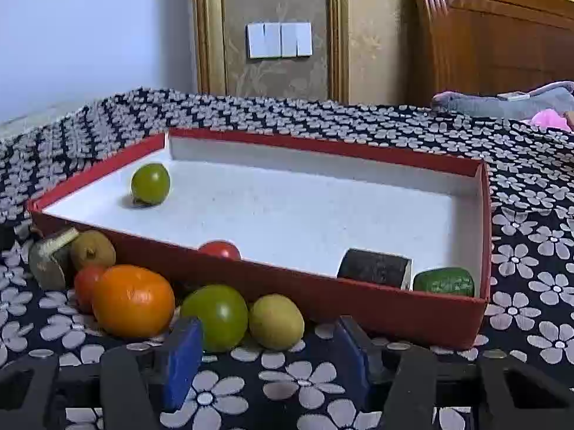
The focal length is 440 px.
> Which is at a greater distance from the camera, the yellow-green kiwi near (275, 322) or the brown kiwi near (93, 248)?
the brown kiwi
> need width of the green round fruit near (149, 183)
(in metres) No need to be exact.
0.03 metres
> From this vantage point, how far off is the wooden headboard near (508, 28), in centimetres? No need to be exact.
121 centimetres
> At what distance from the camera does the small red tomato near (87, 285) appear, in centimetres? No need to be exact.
23 centimetres
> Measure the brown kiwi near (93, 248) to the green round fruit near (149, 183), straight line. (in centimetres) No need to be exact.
12 centimetres
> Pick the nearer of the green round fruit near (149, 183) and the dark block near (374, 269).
the dark block
